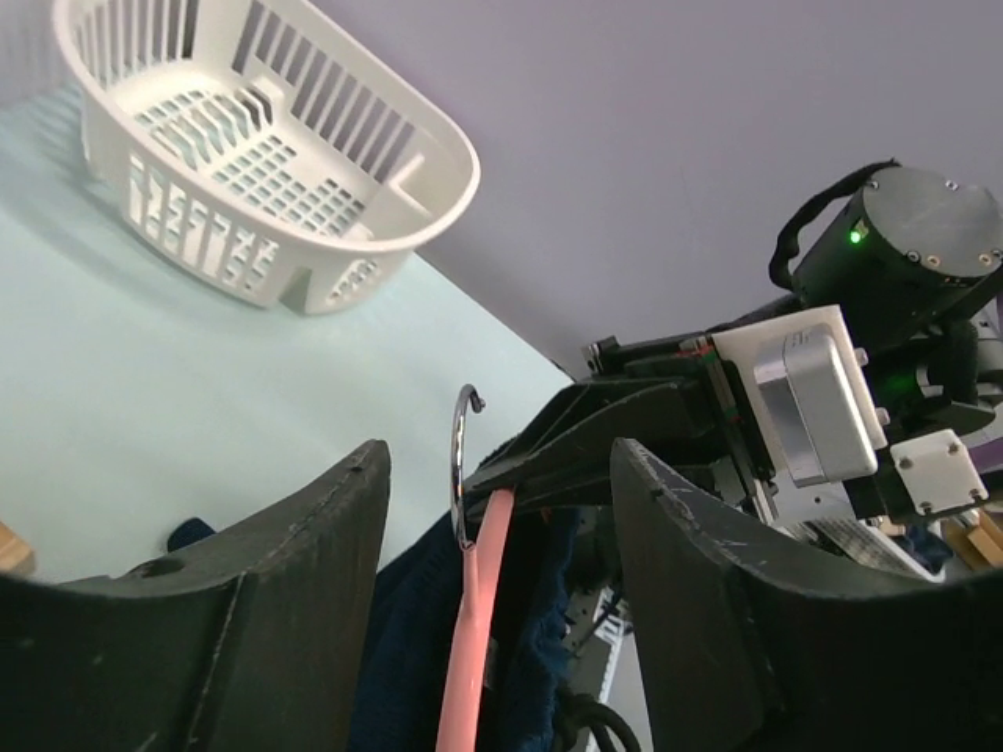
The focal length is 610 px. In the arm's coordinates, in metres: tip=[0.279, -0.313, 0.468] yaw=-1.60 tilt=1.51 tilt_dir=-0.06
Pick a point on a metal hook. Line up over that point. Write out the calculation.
Metal hook: pixel (458, 524)
Where the gripper would land: (203, 701)
Gap right in the picture ≈ 0.054 m
Gap up in the picture ≈ 0.040 m
Picture right, in the arm's axes = (cos(yaw), sin(yaw)) = (cos(-1.60), sin(-1.60)) = (-0.029, -1.000)
Picture up, in the arm's axes = (-sin(yaw), cos(yaw)) = (1.000, -0.029)
Move = gap right × picture right + gap up × picture up = 0.054 × (-0.029, -1.000) + 0.040 × (1.000, -0.029) = (0.038, -0.055) m
Target = tip + move = (0.279, -0.313) + (0.038, -0.055) = (0.317, -0.368) m
Length of the move = √(0.038² + (-0.055)²) = 0.067 m
Lined up before moving (within 0.02 m)? 0.067 ≥ 0.02, so no
